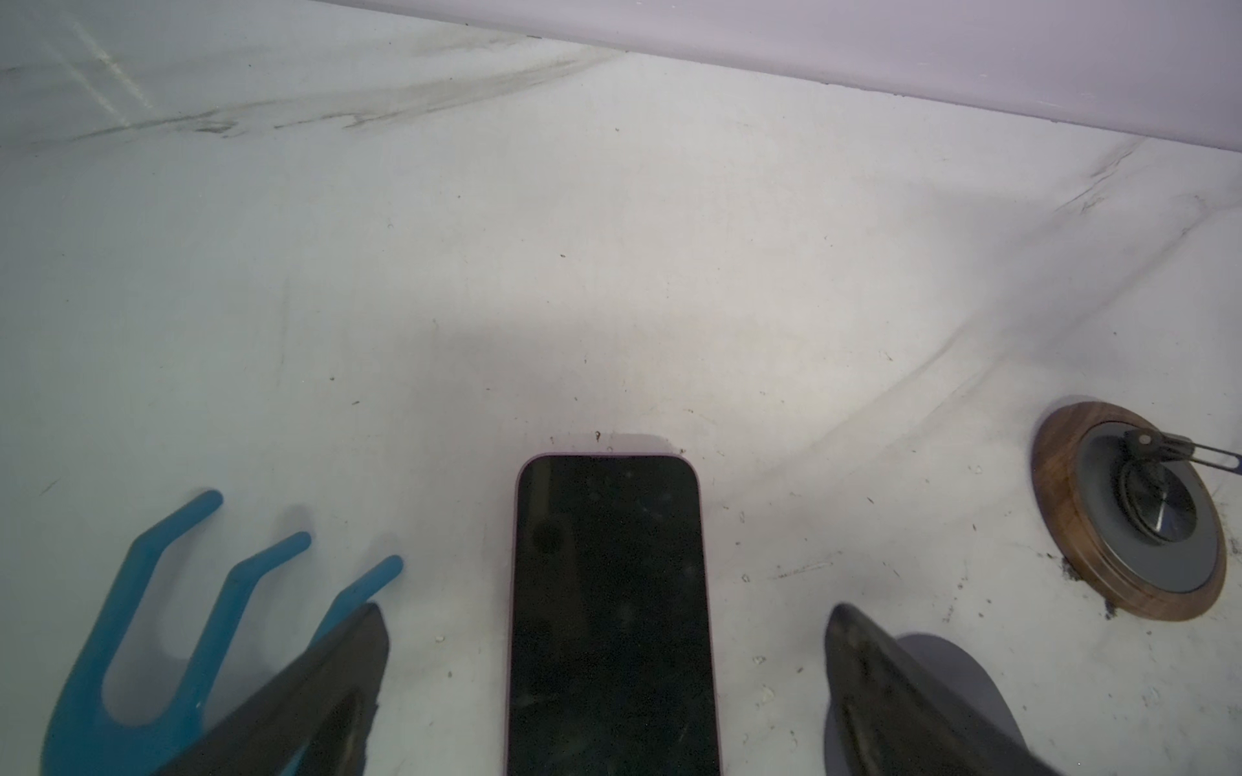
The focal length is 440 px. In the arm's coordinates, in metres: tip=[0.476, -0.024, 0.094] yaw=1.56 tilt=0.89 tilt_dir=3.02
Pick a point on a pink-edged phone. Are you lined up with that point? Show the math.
Pink-edged phone: at (608, 672)
Spot straight below the gripper: (587, 611)
Offset right in the picture ≈ 0.007 m
Offset up in the picture ≈ -0.018 m
Picture right, in the arm's axes = (cos(yaw), sin(yaw)) = (cos(1.56), sin(1.56)) = (0.011, 1.000)
Picture up, in the arm's axes = (-sin(yaw), cos(yaw)) = (-1.000, 0.011)
Move = offset right · picture right + offset up · picture up = 0.007 · (0.011, 1.000) + (-0.018) · (-1.000, 0.011) = (0.018, 0.007) m
Goal = tip + move = (0.476, -0.024) + (0.018, 0.007) = (0.494, -0.017) m
Distance to move = √(0.018² + 0.007²) = 0.019 m
Lined up (within 0.02 m)? 0.019 < 0.02, so yes
